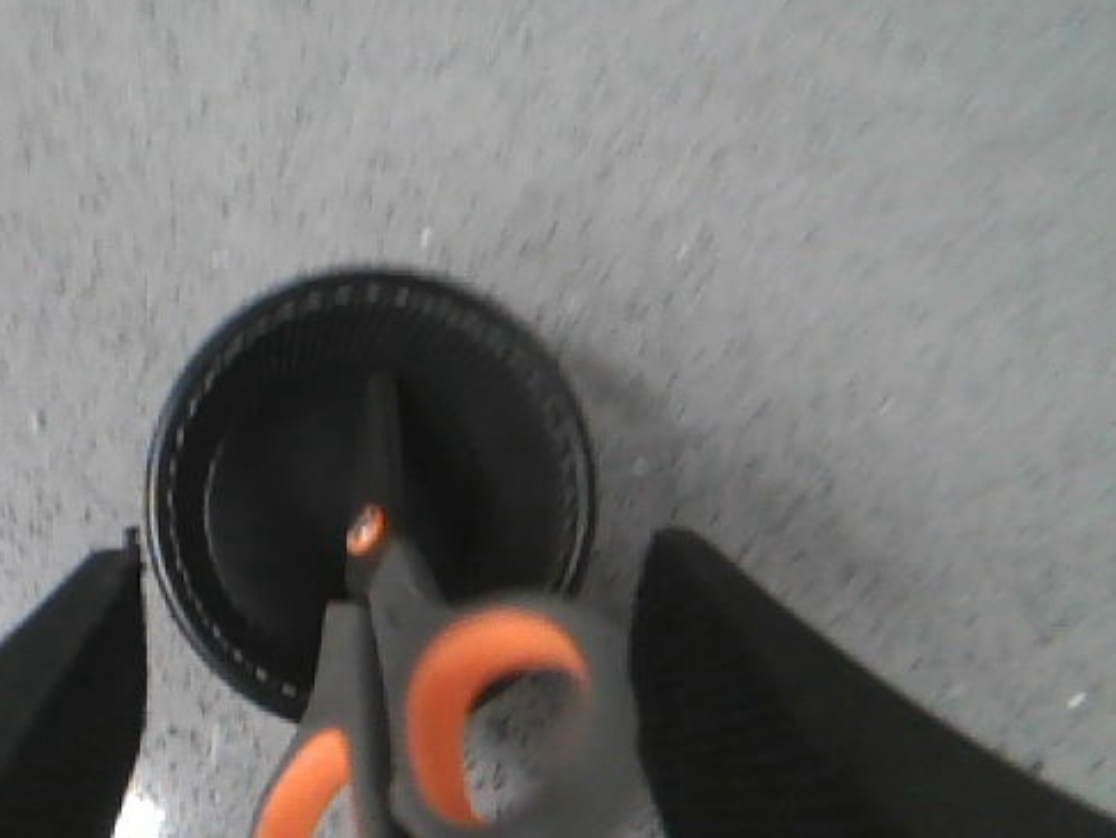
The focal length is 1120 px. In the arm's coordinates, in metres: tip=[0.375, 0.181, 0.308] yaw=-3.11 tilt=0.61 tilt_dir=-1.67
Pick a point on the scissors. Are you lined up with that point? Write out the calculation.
Scissors: at (448, 733)
Spot straight below the gripper: (376, 618)
Gap right in the picture ≈ 0.008 m
Gap up in the picture ≈ -0.013 m
Picture right, in the arm's axes = (cos(yaw), sin(yaw)) = (cos(-3.11), sin(-3.11)) = (-1.000, -0.032)
Picture up, in the arm's axes = (-sin(yaw), cos(yaw)) = (0.032, -1.000)
Move = gap right × picture right + gap up × picture up = 0.008 × (-1.000, -0.032) + (-0.013) × (0.032, -1.000) = (-0.008, 0.013) m
Target = tip + move = (0.375, 0.181) + (-0.008, 0.013) = (0.367, 0.194) m
Length of the move = √((-0.008)² + 0.013²) = 0.015 m
Lined up (within 0.02 m)? 0.015 < 0.02, so yes
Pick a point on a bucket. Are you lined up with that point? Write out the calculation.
Bucket: at (233, 480)
Spot straight below the gripper: (376, 618)
Gap right in the picture ≈ -0.024 m
Gap up in the picture ≈ 0.028 m
Picture right, in the arm's axes = (cos(yaw), sin(yaw)) = (cos(-3.11), sin(-3.11)) = (-1.000, -0.032)
Picture up, in the arm's axes = (-sin(yaw), cos(yaw)) = (0.032, -1.000)
Move = gap right × picture right + gap up × picture up = -0.024 × (-1.000, -0.032) + 0.028 × (0.032, -1.000) = (0.025, -0.027) m
Target = tip + move = (0.375, 0.181) + (0.025, -0.027) = (0.400, 0.154) m
Length of the move = √(0.025² + (-0.027)²) = 0.037 m
Lined up (within 0.02 m)? 0.037 ≥ 0.02, so no
